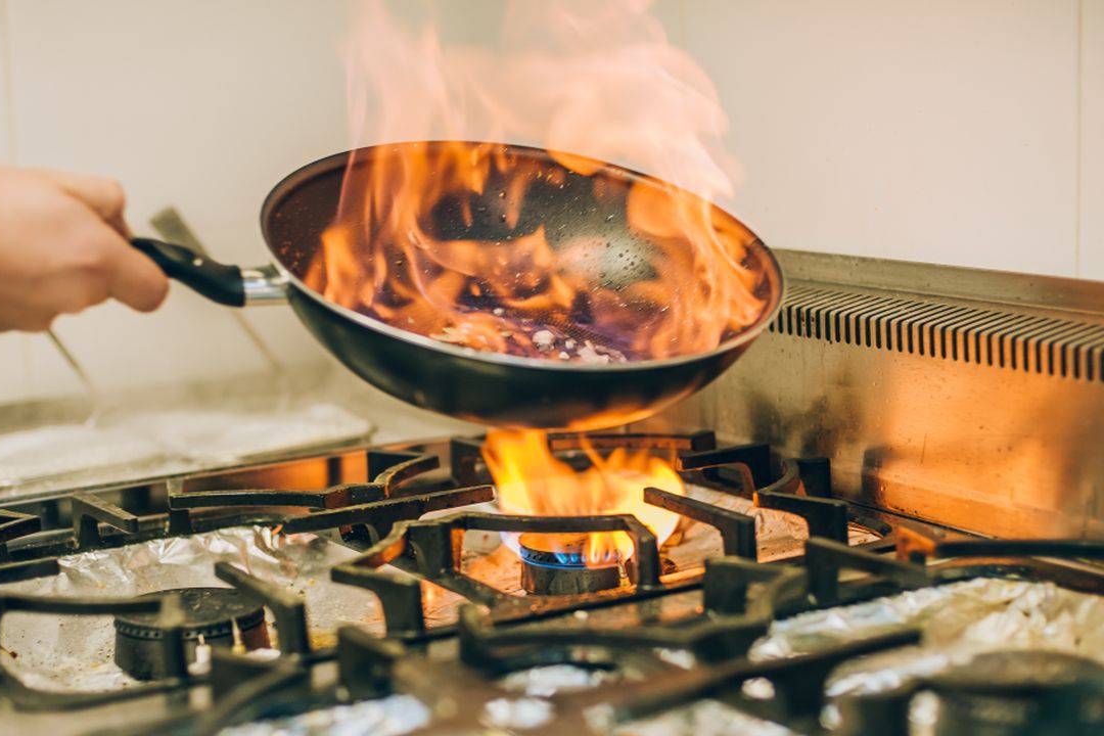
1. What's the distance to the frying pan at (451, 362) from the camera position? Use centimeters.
I'd say 100.7 centimeters.
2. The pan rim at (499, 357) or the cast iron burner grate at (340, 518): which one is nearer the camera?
Should be the pan rim.
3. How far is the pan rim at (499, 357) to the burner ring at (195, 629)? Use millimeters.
Somewhere around 216 millimeters.
